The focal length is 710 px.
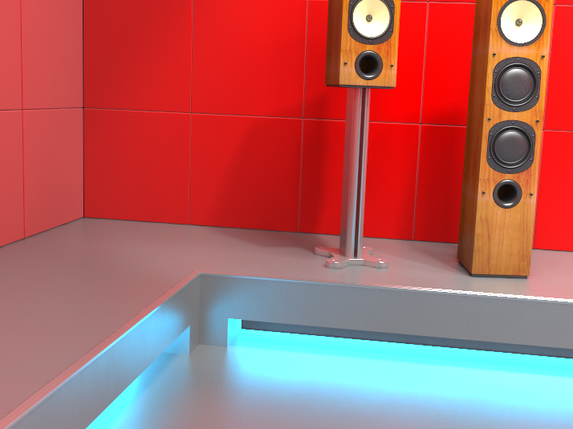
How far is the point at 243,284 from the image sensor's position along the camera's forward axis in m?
2.38

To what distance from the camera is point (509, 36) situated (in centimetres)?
232

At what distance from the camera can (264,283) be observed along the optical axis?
2363mm

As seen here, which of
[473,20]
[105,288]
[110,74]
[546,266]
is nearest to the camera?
[105,288]

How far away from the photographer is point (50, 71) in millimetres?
2913

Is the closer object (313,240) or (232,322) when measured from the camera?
(232,322)

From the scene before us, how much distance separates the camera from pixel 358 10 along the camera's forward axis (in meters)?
2.39

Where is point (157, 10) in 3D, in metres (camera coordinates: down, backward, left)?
(-0.88, -3.08, 0.56)

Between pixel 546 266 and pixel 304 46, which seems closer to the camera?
pixel 546 266

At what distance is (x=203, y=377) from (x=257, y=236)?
3.14ft

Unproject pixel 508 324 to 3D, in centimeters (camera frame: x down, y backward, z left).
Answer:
(35, -224, -70)

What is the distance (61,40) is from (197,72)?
22.6 inches

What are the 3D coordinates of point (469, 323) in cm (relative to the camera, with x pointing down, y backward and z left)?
(35, -226, -58)

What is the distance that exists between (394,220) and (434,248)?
234mm

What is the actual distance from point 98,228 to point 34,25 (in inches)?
34.0

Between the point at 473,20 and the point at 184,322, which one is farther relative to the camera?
the point at 473,20

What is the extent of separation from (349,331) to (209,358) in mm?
526

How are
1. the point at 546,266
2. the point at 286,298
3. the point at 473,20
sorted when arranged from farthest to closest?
the point at 473,20 > the point at 546,266 > the point at 286,298

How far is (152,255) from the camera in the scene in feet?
8.60

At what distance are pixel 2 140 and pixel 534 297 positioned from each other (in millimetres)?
1932

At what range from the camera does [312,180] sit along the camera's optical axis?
3.08m

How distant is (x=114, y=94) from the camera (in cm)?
318

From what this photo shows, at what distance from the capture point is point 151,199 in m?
3.23
